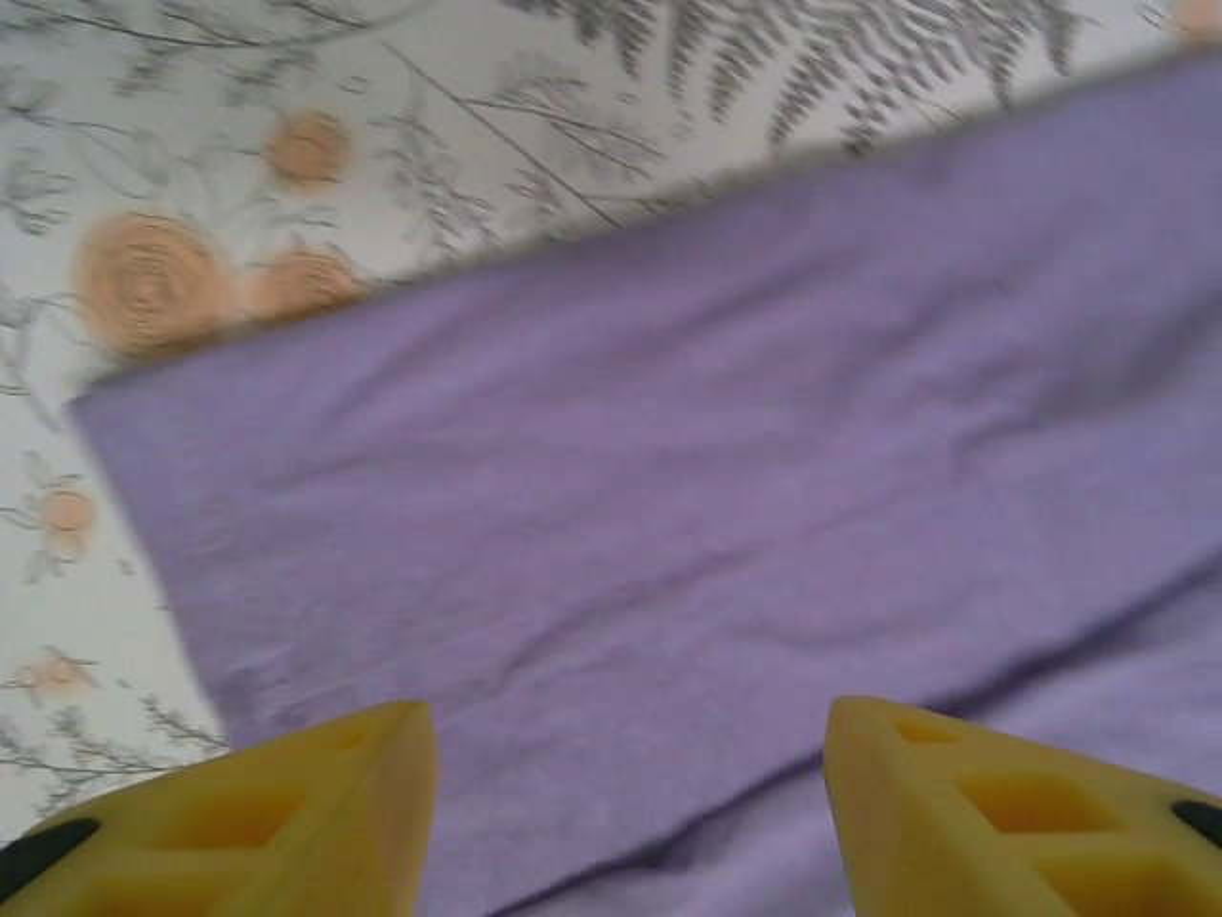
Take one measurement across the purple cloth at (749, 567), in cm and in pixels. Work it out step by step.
Actual size ≈ 16.5 cm
Endpoints: (645, 226), (806, 755)
Size in pixels = √((806 - 645)² + (755 - 226)²) = 553 px
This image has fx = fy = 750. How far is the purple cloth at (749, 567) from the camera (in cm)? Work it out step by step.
Depth = focal length × actual size / size in pixels = 750 × 16.5 / 553 = 22.4 cm
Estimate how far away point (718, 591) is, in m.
0.220
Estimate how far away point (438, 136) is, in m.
0.197
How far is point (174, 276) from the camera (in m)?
0.196
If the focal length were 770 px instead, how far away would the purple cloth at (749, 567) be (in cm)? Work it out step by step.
Depth = focal length × actual size / size in pixels = 770 × 16.5 / 553 = 23.0 cm
